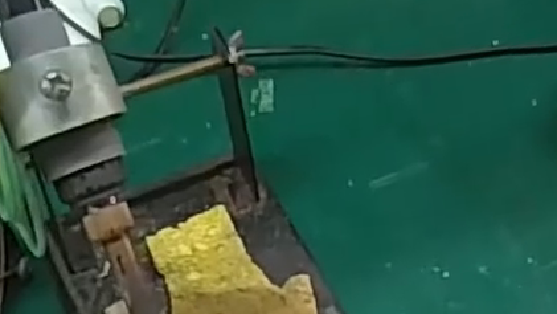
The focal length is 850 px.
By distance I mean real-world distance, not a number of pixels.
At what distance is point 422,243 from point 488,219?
3.3cm

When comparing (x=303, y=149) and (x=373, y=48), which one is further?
(x=373, y=48)

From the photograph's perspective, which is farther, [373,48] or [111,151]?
[373,48]

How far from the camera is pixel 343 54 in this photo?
0.459 metres

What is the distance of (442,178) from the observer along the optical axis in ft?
1.302

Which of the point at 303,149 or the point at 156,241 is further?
the point at 303,149

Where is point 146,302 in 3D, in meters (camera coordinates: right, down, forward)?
(-0.036, 0.040, 0.240)

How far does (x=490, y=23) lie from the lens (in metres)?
0.466

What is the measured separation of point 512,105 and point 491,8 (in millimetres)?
77

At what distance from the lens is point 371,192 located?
39.6 centimetres

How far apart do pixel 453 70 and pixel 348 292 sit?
0.148m

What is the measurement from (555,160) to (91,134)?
244 mm

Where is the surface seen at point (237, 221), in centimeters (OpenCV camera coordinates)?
(-1.8, 2.8, 37.5)

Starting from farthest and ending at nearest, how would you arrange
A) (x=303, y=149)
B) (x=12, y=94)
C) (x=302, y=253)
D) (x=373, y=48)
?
(x=373, y=48), (x=303, y=149), (x=302, y=253), (x=12, y=94)

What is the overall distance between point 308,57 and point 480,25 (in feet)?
0.320

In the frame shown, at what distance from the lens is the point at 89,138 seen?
0.232 metres

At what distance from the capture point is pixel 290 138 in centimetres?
42.2

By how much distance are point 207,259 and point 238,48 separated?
8.9 centimetres

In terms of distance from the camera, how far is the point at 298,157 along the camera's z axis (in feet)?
1.354

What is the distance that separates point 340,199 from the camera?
393 millimetres

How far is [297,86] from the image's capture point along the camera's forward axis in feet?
1.473

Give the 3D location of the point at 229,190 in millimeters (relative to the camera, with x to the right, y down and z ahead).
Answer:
(-22, 15, 389)

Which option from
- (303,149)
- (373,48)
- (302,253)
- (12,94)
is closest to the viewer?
(12,94)
